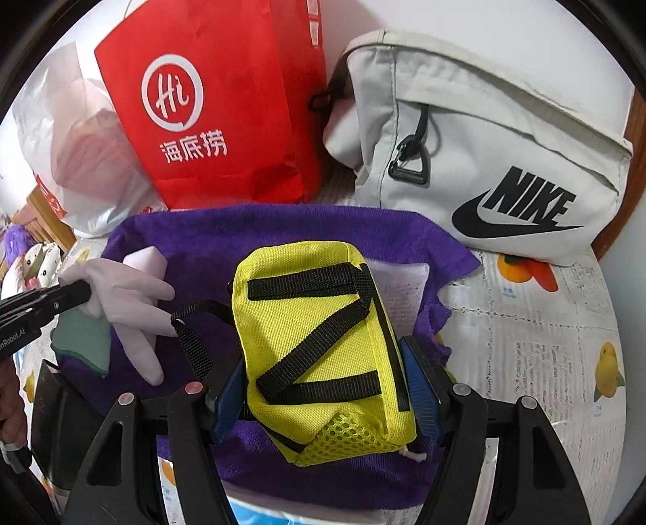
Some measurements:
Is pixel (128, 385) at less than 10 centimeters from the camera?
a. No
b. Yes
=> a
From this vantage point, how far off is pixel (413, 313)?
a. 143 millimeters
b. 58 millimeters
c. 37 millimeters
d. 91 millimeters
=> a
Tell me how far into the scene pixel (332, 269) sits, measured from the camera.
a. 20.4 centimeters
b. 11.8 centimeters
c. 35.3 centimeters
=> b
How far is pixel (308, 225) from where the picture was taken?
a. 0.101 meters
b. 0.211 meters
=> b
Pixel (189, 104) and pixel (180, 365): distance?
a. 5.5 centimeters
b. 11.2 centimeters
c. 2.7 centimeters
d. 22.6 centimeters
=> d
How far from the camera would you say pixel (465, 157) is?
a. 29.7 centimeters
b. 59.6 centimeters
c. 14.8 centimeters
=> c
